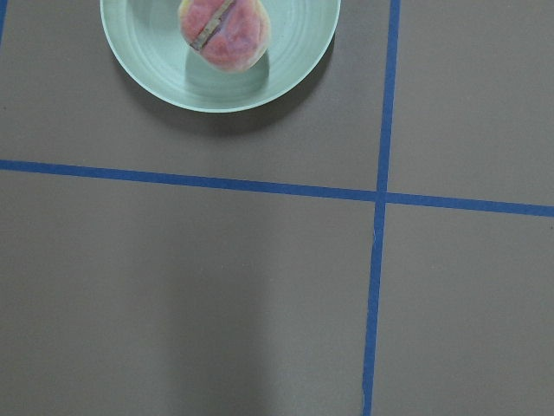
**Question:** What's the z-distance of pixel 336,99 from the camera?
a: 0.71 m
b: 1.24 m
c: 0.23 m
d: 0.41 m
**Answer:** d

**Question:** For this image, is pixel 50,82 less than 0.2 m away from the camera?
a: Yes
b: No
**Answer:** b

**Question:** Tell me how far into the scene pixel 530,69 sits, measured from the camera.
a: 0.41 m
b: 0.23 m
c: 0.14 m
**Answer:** a

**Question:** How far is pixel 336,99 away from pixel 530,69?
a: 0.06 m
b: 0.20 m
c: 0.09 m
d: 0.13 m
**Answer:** b

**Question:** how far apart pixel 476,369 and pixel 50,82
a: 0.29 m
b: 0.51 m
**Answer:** b

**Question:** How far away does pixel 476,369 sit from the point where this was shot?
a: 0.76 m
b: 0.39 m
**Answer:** b

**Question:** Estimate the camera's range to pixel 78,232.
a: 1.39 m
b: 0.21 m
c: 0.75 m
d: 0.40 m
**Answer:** d

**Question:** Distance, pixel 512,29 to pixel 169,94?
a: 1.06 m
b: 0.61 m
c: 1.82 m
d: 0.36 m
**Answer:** d

